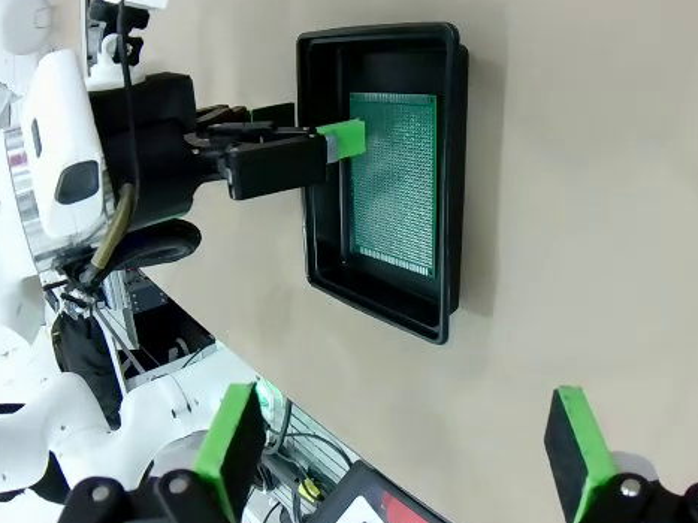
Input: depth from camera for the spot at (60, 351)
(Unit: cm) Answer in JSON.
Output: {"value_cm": 187}
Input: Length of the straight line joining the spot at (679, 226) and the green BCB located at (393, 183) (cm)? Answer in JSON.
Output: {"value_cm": 19}
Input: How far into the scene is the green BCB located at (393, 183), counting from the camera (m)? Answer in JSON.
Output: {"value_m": 0.36}
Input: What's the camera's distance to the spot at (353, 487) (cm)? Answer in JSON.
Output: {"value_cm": 74}
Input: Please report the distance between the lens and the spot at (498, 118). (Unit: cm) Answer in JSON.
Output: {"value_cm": 28}
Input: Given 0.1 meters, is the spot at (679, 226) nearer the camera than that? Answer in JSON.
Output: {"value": false}
